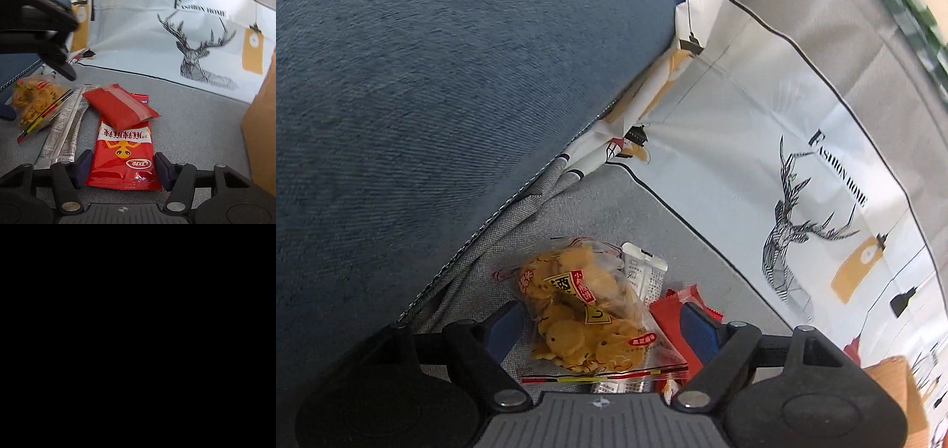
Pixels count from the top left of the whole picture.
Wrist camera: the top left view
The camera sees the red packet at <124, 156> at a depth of 16.4 cm.
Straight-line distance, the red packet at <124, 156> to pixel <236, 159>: 13.1 cm.
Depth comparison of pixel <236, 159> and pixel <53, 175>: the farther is pixel <236, 159>.
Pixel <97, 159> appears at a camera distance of 15.6 cm.
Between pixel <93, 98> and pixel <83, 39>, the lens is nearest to pixel <93, 98>.
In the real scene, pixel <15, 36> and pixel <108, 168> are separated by 12.9 cm, point to point.
